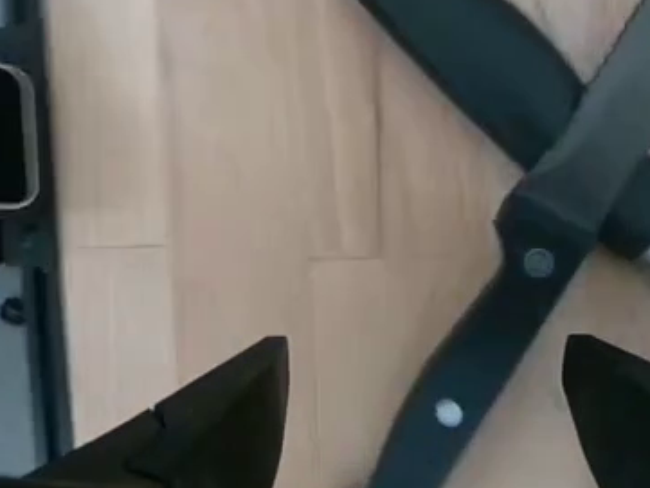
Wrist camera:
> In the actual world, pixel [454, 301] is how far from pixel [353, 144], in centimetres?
4.7 cm
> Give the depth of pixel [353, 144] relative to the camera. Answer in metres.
0.150 m
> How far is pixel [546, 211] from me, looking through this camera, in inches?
4.1 in
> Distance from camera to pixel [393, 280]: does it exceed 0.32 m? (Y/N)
N
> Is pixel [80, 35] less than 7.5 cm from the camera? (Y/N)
N
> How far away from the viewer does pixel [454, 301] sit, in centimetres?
14.0 cm
